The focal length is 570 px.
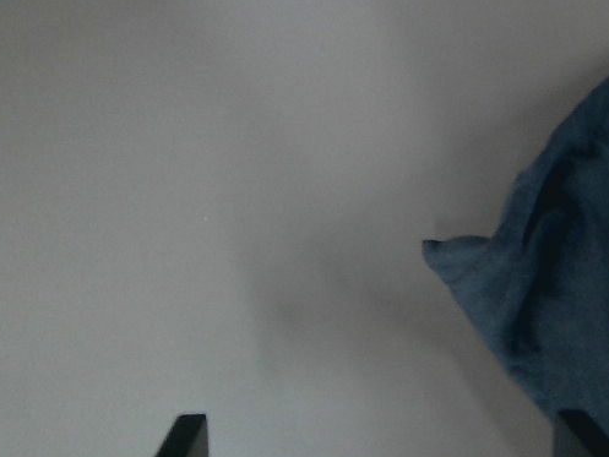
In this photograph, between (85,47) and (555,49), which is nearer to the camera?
(555,49)

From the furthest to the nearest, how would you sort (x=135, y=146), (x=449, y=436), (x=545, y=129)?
(x=135, y=146) → (x=545, y=129) → (x=449, y=436)

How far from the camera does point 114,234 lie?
251mm

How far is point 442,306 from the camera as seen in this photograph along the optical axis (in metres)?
0.218

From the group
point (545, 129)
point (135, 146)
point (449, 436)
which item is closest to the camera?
point (449, 436)

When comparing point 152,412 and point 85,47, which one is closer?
point 152,412

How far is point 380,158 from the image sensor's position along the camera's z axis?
24.1 cm

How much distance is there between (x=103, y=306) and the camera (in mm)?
241

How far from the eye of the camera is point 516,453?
19.8 cm

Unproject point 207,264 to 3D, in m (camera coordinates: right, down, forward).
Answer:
(-0.040, 0.015, 0.240)

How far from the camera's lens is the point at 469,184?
0.232 metres

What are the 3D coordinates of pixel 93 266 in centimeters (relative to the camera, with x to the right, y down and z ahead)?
(-8.9, 1.6, 24.7)

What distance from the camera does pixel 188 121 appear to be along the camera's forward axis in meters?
0.262

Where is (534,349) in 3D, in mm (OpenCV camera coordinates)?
(87, 46, 211)

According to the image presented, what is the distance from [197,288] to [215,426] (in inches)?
2.14

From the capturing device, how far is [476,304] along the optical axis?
21.7 cm

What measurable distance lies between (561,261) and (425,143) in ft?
0.238

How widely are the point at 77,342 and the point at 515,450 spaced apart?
0.571 ft

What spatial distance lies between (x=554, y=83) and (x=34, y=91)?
241 mm

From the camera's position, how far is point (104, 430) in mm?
226

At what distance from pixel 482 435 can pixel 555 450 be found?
0.073 m

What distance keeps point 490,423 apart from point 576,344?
4.4 centimetres

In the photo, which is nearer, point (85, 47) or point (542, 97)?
point (542, 97)
